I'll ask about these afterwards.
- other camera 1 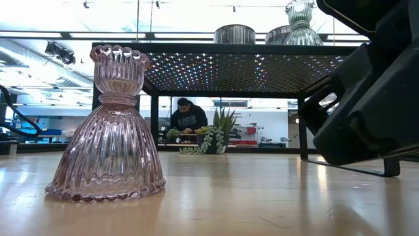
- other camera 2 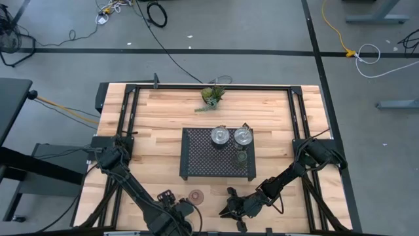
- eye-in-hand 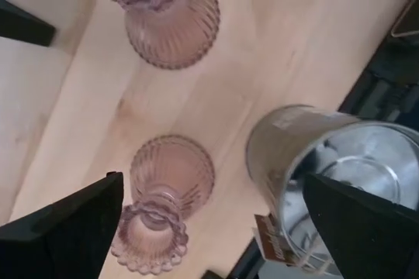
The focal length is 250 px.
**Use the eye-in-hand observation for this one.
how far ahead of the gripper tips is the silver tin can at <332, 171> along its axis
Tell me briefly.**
Approx. 1.0 centimeters.

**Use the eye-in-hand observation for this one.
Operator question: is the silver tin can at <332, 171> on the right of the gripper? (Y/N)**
Y

